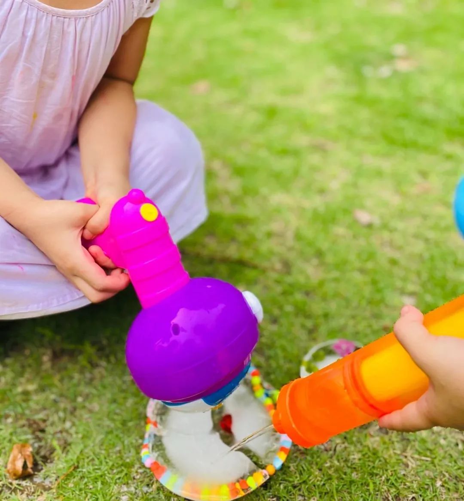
depth at the pink plastic nozzle - 621 millimetres.
width across the pink plastic nozzle - 47 millimetres.
